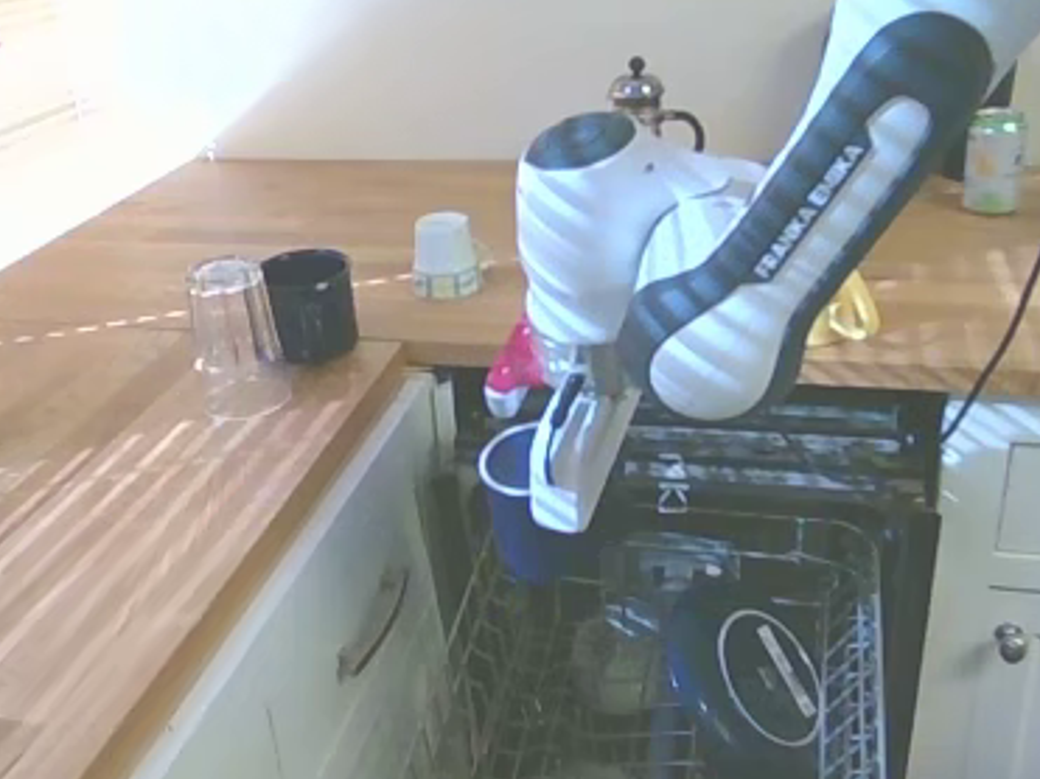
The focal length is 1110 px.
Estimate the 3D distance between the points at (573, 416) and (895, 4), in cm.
33.3
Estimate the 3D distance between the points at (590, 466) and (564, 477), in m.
0.045
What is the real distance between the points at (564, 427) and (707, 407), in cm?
13.8
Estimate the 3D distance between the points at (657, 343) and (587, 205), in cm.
9.9
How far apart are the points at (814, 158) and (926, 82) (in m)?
0.060
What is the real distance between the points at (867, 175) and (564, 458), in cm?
27.4
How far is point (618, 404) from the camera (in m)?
0.806
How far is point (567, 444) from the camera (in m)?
0.719
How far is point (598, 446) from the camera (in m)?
0.772
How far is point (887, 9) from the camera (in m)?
0.521
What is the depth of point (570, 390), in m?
0.736
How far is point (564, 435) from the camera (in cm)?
72.4
